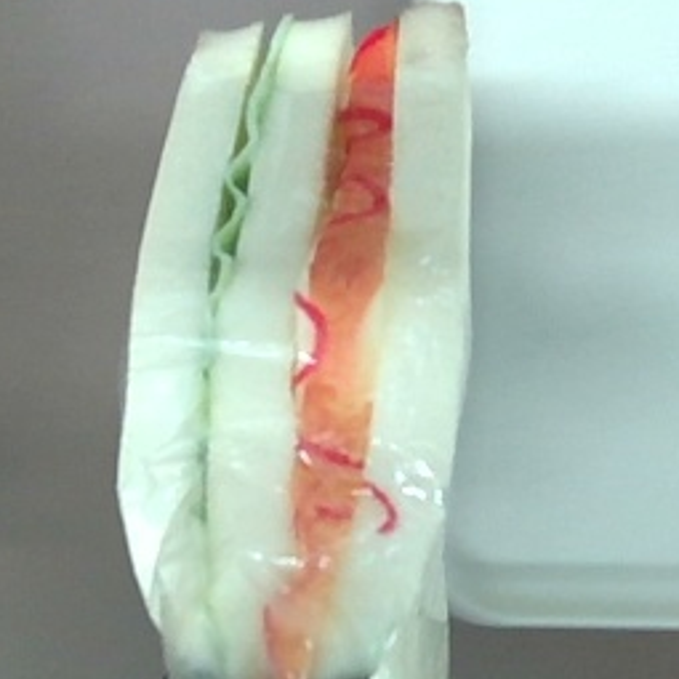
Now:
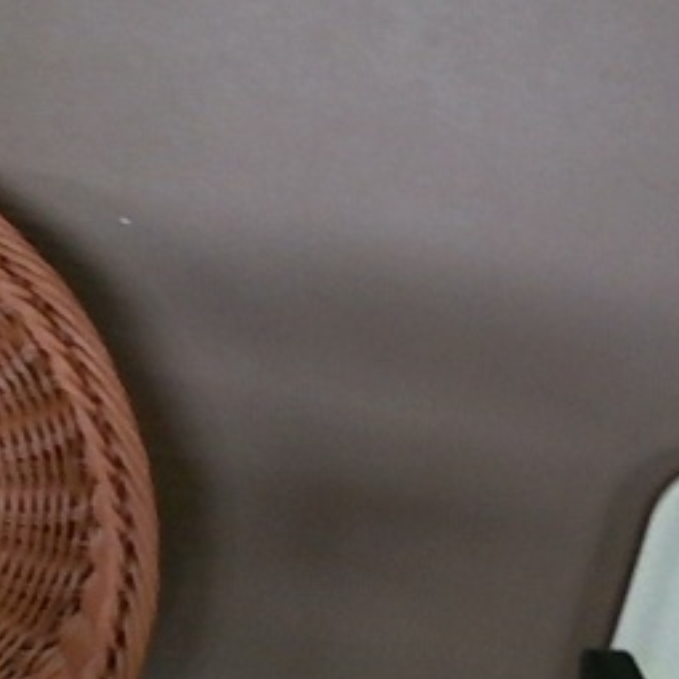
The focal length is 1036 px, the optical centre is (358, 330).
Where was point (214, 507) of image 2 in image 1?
out of view
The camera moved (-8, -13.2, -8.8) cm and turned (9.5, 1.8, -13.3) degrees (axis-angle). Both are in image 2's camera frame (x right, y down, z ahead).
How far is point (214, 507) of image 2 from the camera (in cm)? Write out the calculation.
In image 1: out of view, so can't triangulate
Estimated depth ≈ 40.8 cm
